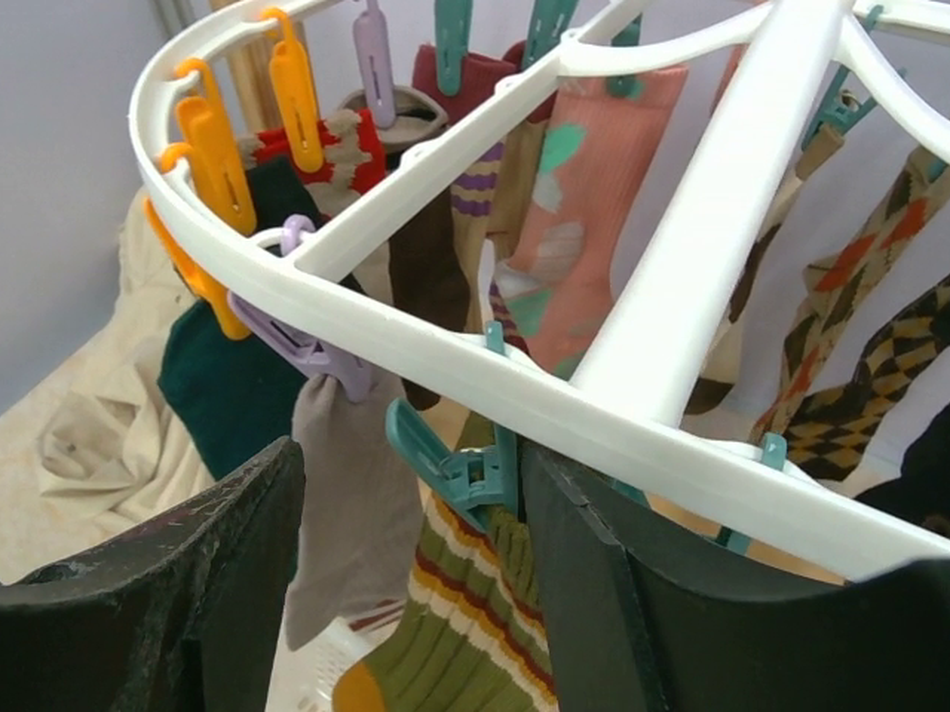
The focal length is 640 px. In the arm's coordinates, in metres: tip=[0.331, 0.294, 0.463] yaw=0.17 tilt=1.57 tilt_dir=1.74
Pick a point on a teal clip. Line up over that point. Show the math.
Teal clip: pixel (472, 475)
Where the gripper would land: (415, 448)
Gap right in the image ≈ 0.015 m
Gap up in the image ≈ 0.008 m (measured parallel to the ground, though from here the point appears below the landing spot)
Image right, in the arm's axes = (cos(yaw), sin(yaw)) = (cos(0.17), sin(0.17)) = (0.986, 0.169)
Image up, in the arm's axes = (-sin(yaw), cos(yaw)) = (-0.169, 0.986)
Move = gap right · image right + gap up · image up = 0.015 · (0.986, 0.169) + 0.008 · (-0.169, 0.986) = (0.013, 0.010) m
New position = tip + move = (0.331, 0.294) + (0.013, 0.010) = (0.344, 0.304) m
Distance to move = √(0.013² + 0.010²) = 0.016 m
Lined up before the move (within 0.02 m)? 0.016 < 0.02, so yes
